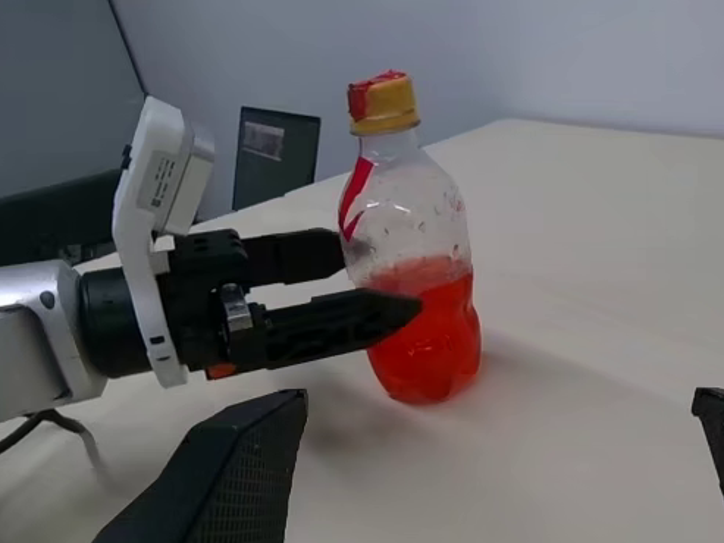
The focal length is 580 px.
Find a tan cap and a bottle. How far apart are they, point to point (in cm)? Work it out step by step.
Tan cap: pixel (382, 104), depth ≈ 25.9 cm
Bottle: pixel (401, 210), depth ≈ 27.5 cm
Offset across the image ≈ 4.5 cm
Depth offset = 27.5 - 25.9 = 1.6 cm
Straight-line distance = √(offset across the image² + depth offset²) = √(4.5² + 1.6²) = 4.8 cm
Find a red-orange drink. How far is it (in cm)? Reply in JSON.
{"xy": [428, 361], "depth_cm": 31.7}
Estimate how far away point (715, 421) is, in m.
0.10
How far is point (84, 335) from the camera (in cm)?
24.8
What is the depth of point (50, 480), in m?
0.33
